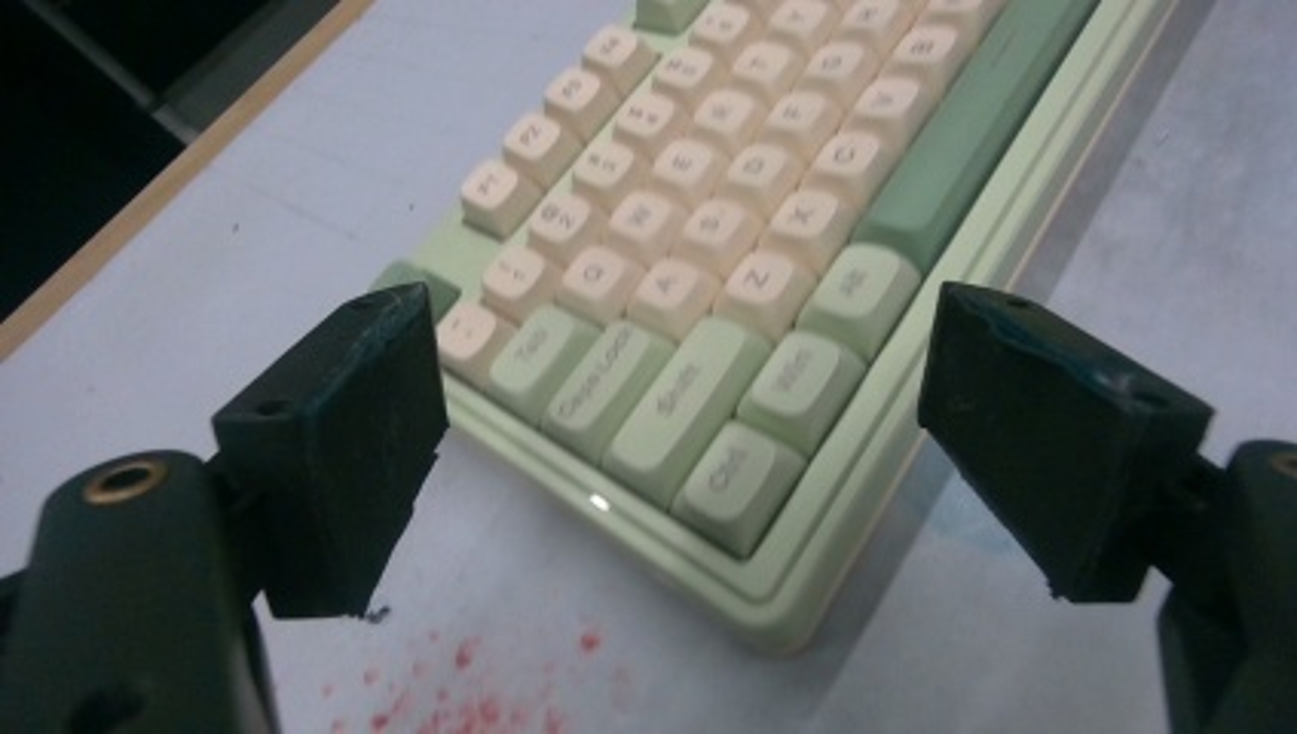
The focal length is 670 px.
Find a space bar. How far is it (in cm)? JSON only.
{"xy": [913, 221], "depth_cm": 13.8}
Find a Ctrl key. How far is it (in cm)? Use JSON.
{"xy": [744, 475], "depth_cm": 12.2}
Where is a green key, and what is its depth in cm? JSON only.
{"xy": [683, 411], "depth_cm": 13.3}
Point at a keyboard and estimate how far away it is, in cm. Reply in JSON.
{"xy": [781, 160], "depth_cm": 15.8}
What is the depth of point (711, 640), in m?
0.137
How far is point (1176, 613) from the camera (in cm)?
6.6
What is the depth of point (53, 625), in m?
0.052
